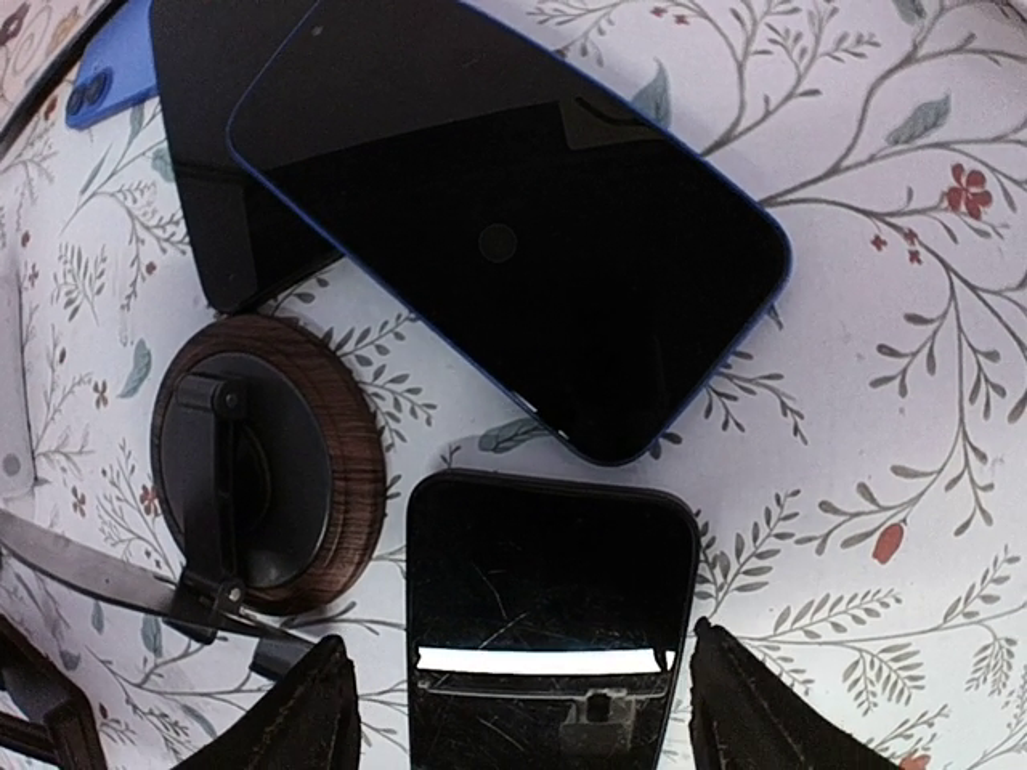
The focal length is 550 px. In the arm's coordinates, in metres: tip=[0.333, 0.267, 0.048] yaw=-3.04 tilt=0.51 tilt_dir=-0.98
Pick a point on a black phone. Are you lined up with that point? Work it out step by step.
Black phone: pixel (551, 586)
Going straight down, the gripper lands at: (558, 594)
Offset right in the image ≈ -0.002 m
Offset up in the image ≈ 0.002 m
Image right, in the arm's axes = (cos(yaw), sin(yaw)) = (cos(-3.04), sin(-3.04)) = (-0.995, -0.101)
Image up, in the arm's axes = (-sin(yaw), cos(yaw)) = (0.101, -0.995)
Move = offset right × image right + offset up × image up = -0.002 × (-0.995, -0.101) + 0.002 × (0.101, -0.995) = (0.002, -0.002) m
New position = tip + move = (0.333, 0.267) + (0.002, -0.002) = (0.335, 0.265) m
Length of the move = √(0.002² + (-0.002)²) = 0.003 m
Lined up (within 0.02 m)? 0.003 < 0.02, so yes
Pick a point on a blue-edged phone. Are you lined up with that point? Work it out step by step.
Blue-edged phone: pixel (116, 79)
Going straight down, the gripper lands at: (558, 594)
Offset right in the image ≈ -0.183 m
Offset up in the image ≈ 0.190 m
Image right, in the arm's axes = (cos(yaw), sin(yaw)) = (cos(-3.04), sin(-3.04)) = (-0.995, -0.101)
Image up, in the arm's axes = (-sin(yaw), cos(yaw)) = (0.101, -0.995)
Move = offset right × image right + offset up × image up = -0.183 × (-0.995, -0.101) + 0.190 × (0.101, -0.995) = (0.201, -0.171) m
New position = tip + move = (0.333, 0.267) + (0.201, -0.171) = (0.534, 0.096) m
Length of the move = √(0.201² + (-0.171)²) = 0.264 m
Lined up (within 0.02 m)? 0.264 ≥ 0.02, so no
